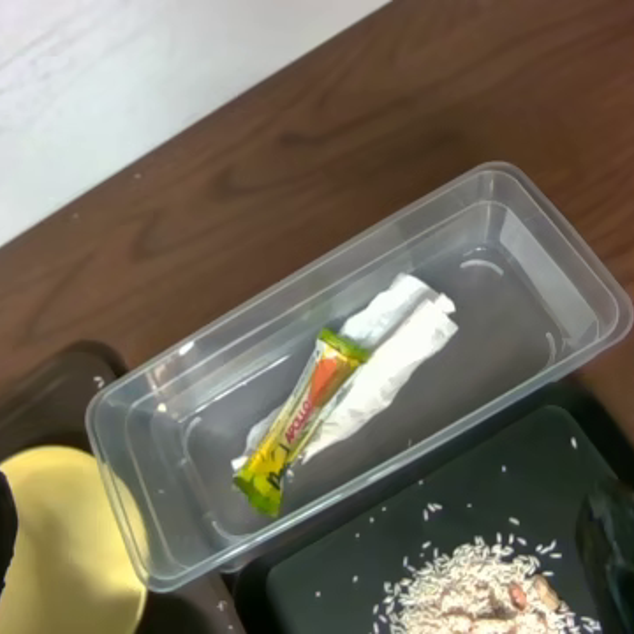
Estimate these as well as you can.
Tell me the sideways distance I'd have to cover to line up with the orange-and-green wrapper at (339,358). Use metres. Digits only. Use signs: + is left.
-0.035

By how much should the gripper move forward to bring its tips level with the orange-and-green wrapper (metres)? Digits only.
0.301

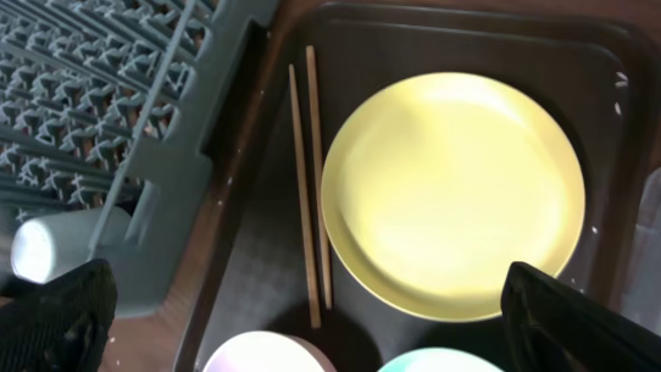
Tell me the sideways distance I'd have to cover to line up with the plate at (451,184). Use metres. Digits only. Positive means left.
-0.115

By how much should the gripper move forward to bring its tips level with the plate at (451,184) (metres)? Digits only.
0.201

